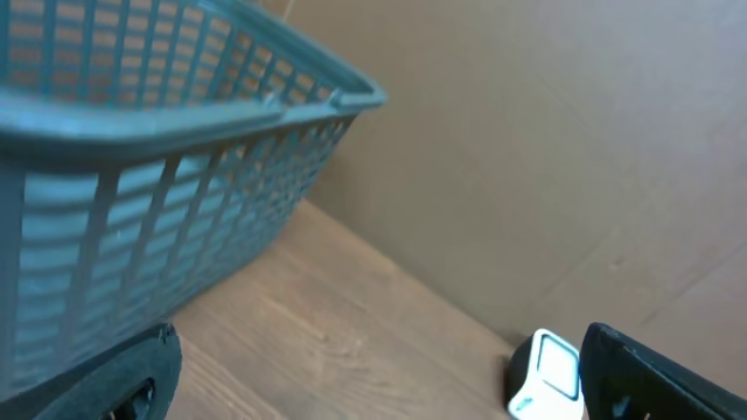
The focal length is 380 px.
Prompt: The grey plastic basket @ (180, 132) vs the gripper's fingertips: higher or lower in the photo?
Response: higher

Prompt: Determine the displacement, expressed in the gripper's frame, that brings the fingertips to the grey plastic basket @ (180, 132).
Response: left by 3.4 in, up by 1.2 in, forward by 3.8 in

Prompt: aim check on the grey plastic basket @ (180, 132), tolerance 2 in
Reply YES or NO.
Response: NO

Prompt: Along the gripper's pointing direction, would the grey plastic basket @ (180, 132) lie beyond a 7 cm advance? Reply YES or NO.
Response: YES

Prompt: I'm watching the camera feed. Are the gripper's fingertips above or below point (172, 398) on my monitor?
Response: above

